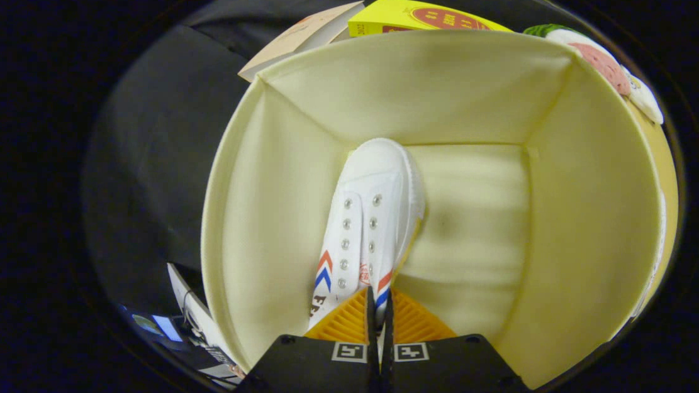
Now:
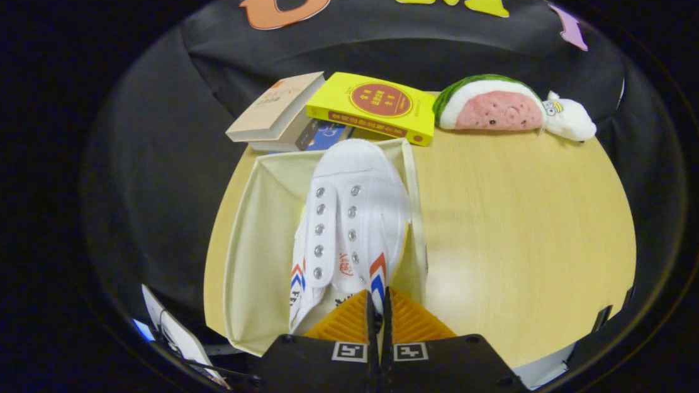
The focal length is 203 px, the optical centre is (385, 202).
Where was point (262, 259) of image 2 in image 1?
[284, 262]
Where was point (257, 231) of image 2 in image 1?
[268, 216]
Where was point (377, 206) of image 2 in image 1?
moved
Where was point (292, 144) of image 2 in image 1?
hidden
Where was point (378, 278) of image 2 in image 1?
moved
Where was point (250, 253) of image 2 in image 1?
[257, 260]
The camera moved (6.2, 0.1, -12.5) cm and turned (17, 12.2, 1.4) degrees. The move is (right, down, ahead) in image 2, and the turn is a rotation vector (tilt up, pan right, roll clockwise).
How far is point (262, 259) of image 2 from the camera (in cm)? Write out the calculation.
In image 1: (284, 262)
Lens distortion: too large to triangulate
Estimated depth ~ 21.4 cm
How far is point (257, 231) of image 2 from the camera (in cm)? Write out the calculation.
In image 1: (268, 216)
Lens distortion: too large to triangulate
Estimated depth ~ 21.4 cm
